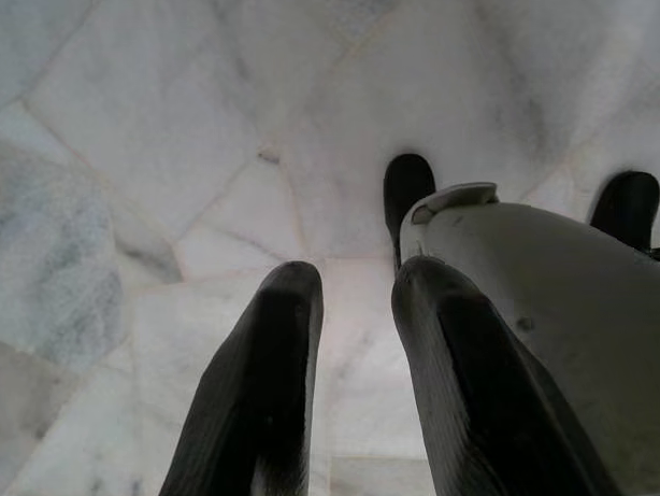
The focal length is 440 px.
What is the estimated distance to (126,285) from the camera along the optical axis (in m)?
0.705

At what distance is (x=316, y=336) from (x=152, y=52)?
0.687m

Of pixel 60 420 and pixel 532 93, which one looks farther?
pixel 60 420

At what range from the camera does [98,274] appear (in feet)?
2.320

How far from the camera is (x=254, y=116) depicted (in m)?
0.632

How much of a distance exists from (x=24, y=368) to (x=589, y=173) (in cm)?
96.1

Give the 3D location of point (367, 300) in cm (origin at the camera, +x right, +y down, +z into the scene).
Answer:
(5.6, 8.0, 66.7)

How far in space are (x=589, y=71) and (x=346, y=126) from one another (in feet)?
1.134

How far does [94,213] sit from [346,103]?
0.430m

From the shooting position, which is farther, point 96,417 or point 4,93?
point 96,417

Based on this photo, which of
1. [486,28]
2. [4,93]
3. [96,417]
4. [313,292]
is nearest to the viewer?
[313,292]

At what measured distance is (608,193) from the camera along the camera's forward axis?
60.6 cm

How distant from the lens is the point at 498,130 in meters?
0.608

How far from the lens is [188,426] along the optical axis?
0.062 m

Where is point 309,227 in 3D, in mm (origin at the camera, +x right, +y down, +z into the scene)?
(-32, -30, 655)

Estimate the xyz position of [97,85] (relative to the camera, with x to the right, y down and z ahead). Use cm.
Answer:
(-35.0, -24.4, 65.3)

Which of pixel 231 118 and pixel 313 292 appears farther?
pixel 231 118

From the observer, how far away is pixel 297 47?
618 millimetres

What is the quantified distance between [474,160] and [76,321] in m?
0.682

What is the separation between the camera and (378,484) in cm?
71.7

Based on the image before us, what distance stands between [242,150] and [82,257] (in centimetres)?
32.2

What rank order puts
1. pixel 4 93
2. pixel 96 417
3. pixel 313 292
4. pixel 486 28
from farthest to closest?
pixel 96 417 > pixel 4 93 > pixel 486 28 > pixel 313 292

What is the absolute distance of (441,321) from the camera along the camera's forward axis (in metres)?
0.071
